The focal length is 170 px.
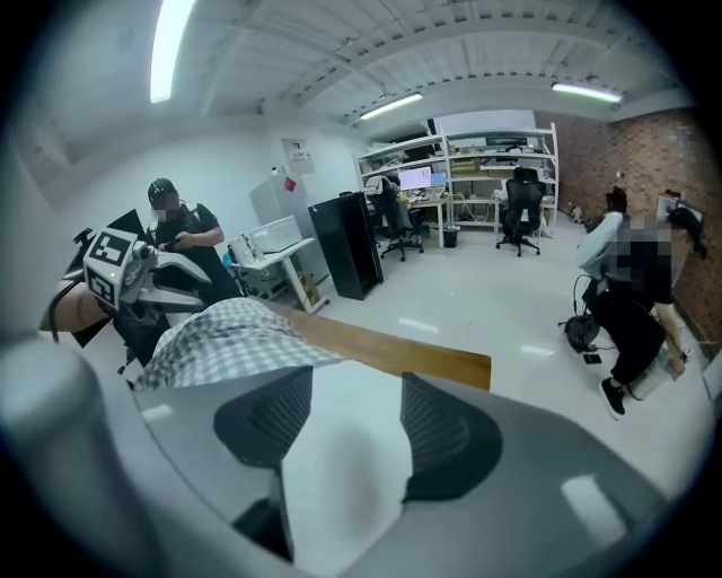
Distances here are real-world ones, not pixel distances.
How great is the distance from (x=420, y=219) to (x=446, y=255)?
64.0cm

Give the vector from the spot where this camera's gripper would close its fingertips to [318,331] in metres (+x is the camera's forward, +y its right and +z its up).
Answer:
(0.365, -0.111, -0.071)

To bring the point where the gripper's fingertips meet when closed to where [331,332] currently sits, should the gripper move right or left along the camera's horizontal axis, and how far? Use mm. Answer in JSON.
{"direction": "left", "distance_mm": 73}

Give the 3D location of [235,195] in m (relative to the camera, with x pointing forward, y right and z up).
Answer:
(1.656, -1.530, 1.131)

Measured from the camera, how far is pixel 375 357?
35.9 centimetres

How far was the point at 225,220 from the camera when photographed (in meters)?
1.64

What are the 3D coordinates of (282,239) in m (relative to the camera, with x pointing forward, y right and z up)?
(1.353, -0.662, 0.412)

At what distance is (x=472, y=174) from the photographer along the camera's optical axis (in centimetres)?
218.2

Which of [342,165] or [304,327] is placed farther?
[342,165]

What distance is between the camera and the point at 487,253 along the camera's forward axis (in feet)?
6.32

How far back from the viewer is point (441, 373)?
0.912ft

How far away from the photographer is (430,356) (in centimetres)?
32.3

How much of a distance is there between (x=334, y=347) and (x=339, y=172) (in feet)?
11.10

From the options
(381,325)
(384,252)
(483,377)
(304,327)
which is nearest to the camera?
(483,377)

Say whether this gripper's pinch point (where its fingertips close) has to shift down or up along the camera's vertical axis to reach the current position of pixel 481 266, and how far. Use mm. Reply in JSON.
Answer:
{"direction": "up", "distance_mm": 297}

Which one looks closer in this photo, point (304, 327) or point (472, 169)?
point (304, 327)

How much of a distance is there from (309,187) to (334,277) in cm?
161.5

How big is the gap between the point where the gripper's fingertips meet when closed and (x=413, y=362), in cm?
26.4

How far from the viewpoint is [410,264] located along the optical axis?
7.077 ft

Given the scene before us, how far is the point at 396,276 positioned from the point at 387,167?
7.990 ft

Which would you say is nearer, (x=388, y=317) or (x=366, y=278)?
(x=388, y=317)

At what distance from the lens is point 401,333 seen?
127.2 centimetres

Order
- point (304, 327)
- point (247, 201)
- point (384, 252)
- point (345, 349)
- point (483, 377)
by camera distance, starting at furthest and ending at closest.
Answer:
point (384, 252), point (247, 201), point (304, 327), point (345, 349), point (483, 377)

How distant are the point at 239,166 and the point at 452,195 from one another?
3.27 metres

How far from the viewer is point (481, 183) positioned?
298.5 cm

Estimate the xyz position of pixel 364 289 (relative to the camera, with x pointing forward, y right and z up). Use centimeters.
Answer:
(178.7, 5.1, -1.6)

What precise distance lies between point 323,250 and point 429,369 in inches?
60.60
